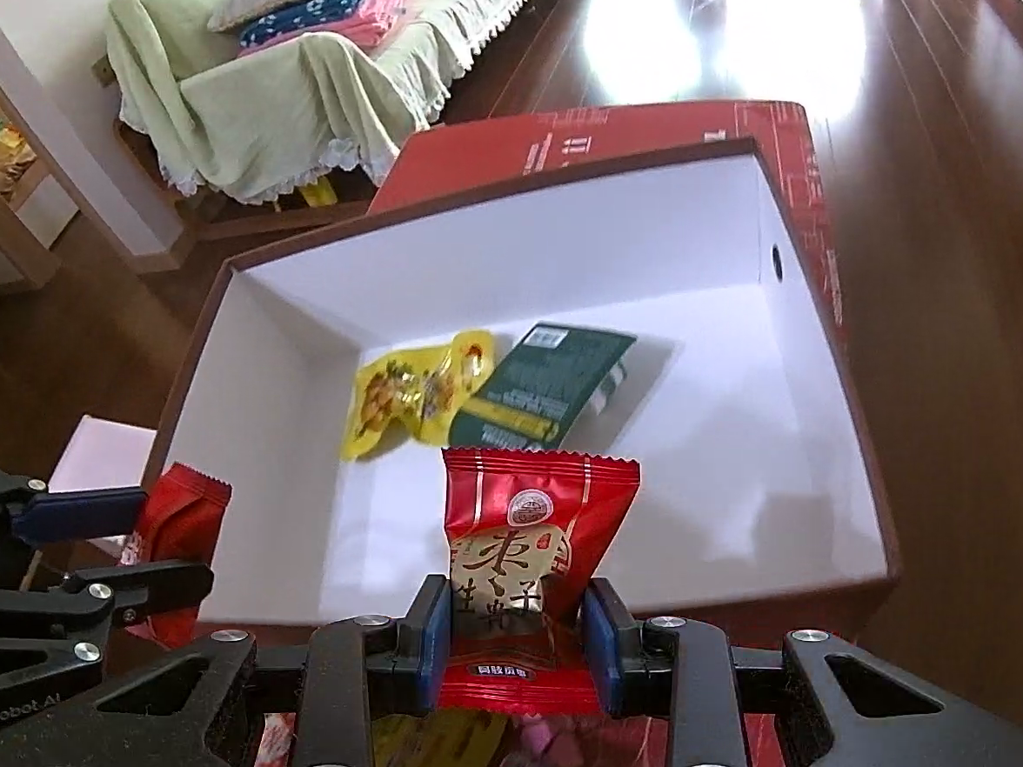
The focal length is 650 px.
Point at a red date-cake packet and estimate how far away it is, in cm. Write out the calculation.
Location: (531, 525)
Opposite edges: (531, 714), (542, 451)
Size in pixels = √((542 − 531)² + (714 − 451)²) = 263 px
Real size ≈ 5.4 cm
Depth = focal length × real size / size in pixels = 650 × 5.4 / 263 = 13.3 cm
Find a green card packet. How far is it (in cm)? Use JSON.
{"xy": [561, 368], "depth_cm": 36.1}
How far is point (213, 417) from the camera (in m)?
0.354
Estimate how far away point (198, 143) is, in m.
1.412
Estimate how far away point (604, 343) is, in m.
0.355
